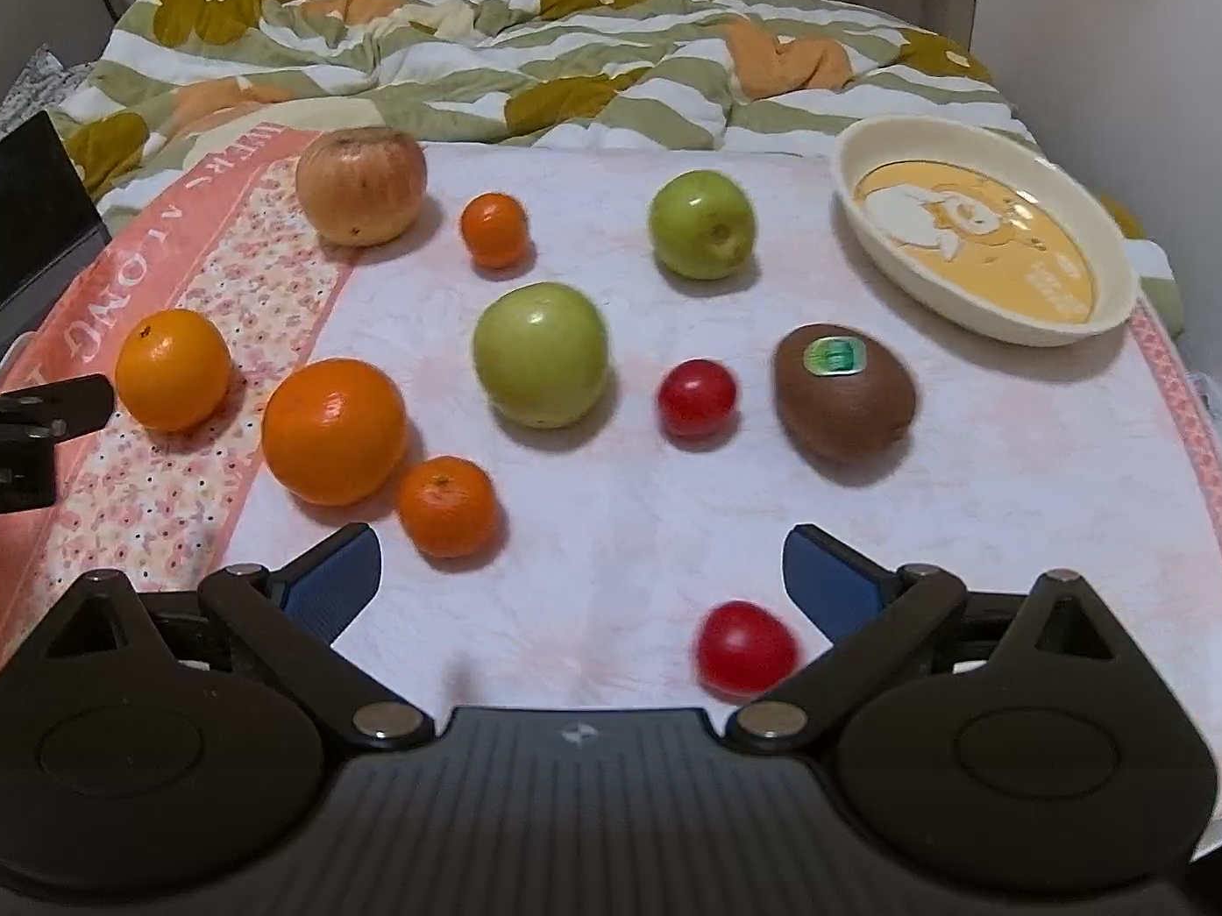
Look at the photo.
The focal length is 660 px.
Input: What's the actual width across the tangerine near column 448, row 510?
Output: 34 millimeters
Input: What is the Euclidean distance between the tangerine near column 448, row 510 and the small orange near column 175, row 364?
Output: My estimate is 142 millimeters.
